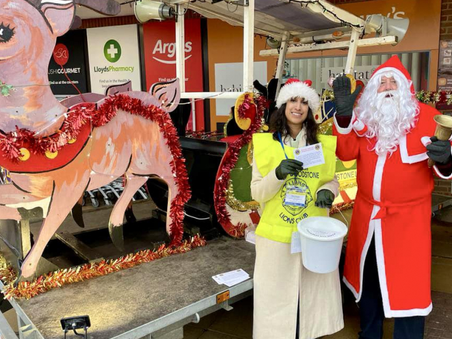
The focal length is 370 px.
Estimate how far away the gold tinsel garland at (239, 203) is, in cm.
318.5
